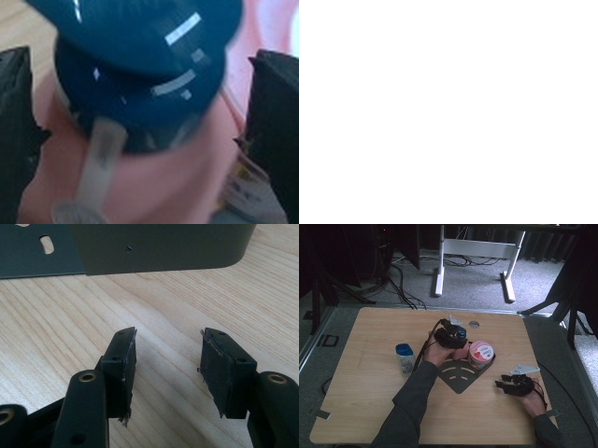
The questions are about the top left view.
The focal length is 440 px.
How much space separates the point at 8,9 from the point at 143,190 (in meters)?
0.183

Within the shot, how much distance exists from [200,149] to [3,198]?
2.06 inches

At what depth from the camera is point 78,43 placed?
0.255 ft

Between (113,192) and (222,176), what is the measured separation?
1.76 inches

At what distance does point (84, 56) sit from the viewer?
86 millimetres

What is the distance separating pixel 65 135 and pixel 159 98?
2.2cm

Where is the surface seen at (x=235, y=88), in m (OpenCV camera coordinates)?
(0.030, -0.009, 0.161)

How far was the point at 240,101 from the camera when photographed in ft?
0.521

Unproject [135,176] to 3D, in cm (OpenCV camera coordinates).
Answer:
(-0.4, 1.5, 10.6)

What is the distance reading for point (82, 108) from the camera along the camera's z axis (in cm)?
9.3

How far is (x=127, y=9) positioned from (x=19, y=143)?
3.4 cm

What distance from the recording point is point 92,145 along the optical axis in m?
0.100

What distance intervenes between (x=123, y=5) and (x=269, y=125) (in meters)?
0.043

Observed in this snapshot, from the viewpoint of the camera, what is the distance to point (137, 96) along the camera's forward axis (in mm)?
88

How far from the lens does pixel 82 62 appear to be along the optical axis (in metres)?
0.087

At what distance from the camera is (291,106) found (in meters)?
0.091

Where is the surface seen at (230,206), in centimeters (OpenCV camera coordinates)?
(3.7, 4.3, 21.6)

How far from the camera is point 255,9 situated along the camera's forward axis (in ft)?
0.586
